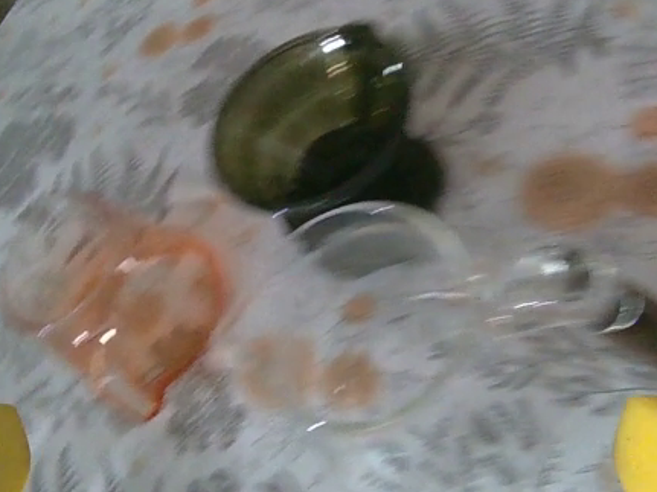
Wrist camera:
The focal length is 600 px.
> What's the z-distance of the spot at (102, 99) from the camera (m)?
Measured from the camera, the spot at (102, 99) is 0.495 meters away.
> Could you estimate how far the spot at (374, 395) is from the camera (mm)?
The camera is separated from the spot at (374, 395) by 292 millimeters.
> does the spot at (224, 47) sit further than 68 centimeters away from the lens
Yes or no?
no
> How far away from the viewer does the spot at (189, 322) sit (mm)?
The estimated depth of the spot at (189, 322) from the camera is 354 millimeters.
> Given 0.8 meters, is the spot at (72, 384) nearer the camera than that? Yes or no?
yes
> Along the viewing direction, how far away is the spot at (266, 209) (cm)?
Relative to the camera, the spot at (266, 209) sits at a depth of 26.3 centimeters.
